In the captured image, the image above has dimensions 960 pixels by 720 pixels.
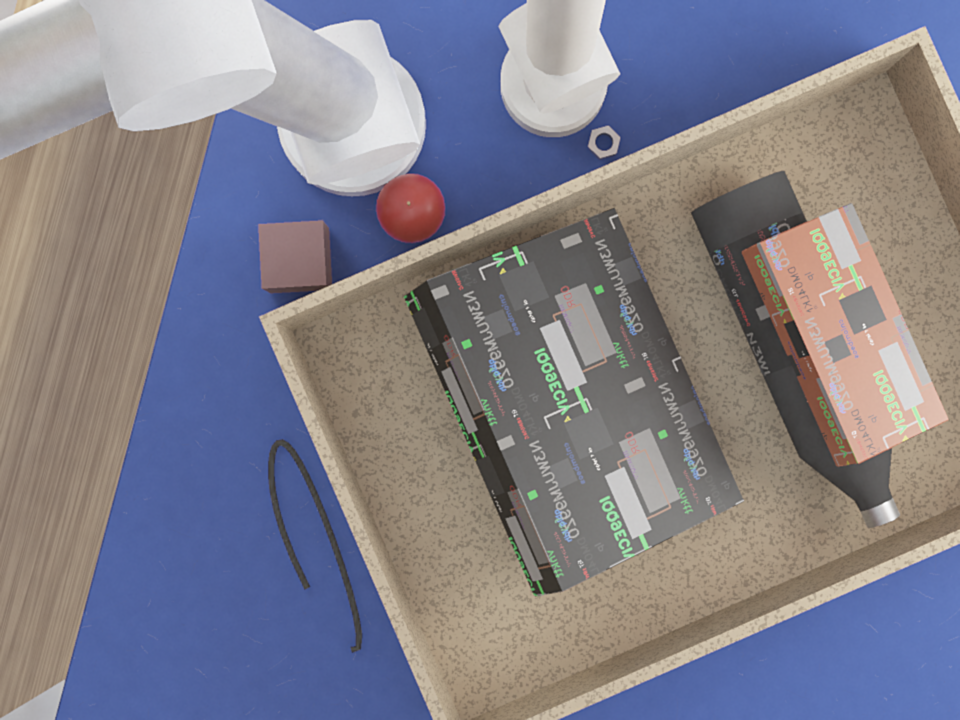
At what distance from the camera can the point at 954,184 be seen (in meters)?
1.46

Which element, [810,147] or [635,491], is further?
[810,147]

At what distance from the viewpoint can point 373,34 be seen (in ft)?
4.57

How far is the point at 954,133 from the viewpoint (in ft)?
4.61

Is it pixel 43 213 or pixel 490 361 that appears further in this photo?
pixel 43 213

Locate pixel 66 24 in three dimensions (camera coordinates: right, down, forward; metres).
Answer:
(-0.242, -0.196, 0.988)

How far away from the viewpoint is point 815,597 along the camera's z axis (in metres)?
1.38

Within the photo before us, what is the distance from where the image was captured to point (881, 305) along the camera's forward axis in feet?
4.56

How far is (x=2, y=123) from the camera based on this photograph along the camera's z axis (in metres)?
1.01

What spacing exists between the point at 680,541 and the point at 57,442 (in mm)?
727

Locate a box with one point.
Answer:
(573, 401)

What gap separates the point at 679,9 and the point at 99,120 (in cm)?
58.5

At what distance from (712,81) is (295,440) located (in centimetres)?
49.3

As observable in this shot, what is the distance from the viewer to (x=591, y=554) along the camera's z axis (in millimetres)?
1385

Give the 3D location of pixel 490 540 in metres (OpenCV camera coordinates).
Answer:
(0.009, 0.160, 1.502)

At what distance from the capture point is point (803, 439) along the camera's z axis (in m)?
1.44

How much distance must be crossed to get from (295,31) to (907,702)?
80.7cm
